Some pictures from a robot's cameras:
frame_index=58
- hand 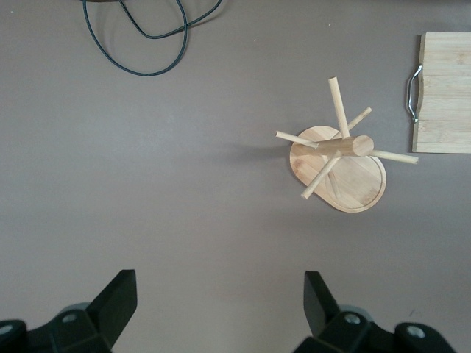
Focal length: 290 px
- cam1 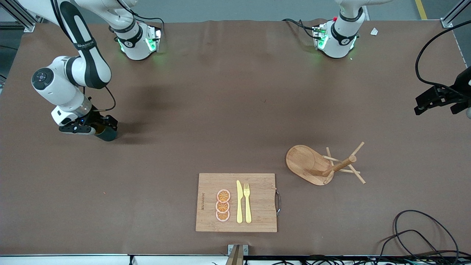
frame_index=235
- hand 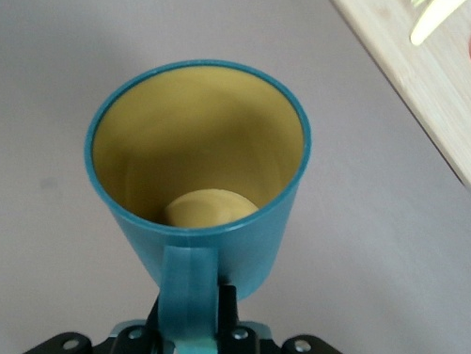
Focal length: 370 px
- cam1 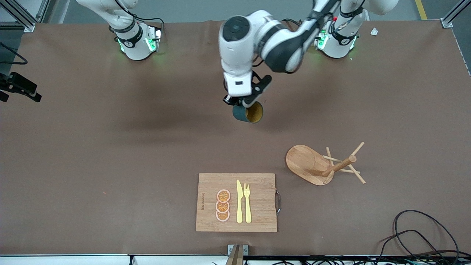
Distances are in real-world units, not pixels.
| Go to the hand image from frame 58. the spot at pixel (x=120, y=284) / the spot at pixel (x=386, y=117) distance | 62 cm. |
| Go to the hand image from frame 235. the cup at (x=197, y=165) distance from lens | 19 cm. |
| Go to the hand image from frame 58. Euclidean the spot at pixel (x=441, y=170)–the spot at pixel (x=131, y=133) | 67 cm. |
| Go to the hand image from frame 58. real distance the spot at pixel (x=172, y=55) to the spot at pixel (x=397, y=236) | 62 cm. |
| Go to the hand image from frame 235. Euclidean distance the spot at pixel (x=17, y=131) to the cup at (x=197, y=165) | 29 cm. |
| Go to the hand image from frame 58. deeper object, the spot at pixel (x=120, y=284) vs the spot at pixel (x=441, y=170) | The spot at pixel (x=441, y=170). |
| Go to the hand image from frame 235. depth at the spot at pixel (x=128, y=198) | 17 cm. |
